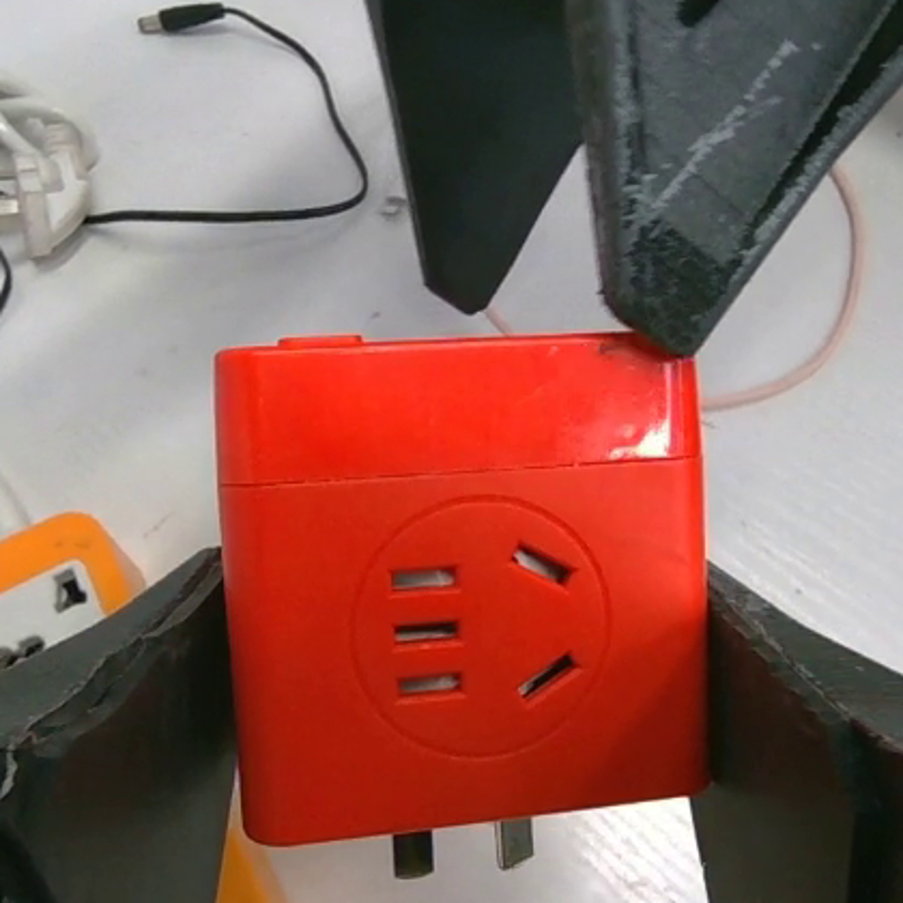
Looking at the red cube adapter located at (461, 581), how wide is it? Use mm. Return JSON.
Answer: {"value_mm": 58}
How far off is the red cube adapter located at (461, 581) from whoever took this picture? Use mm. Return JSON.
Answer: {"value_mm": 113}
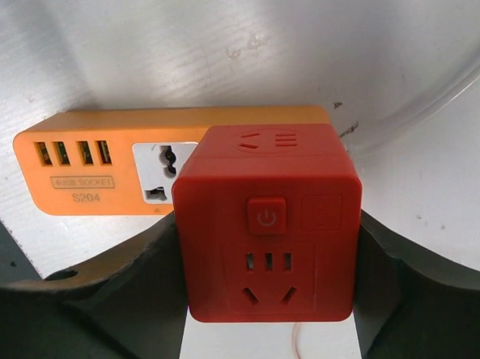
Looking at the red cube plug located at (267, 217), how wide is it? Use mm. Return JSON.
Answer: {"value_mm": 54}
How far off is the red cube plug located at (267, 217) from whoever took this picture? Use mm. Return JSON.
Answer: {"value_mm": 100}
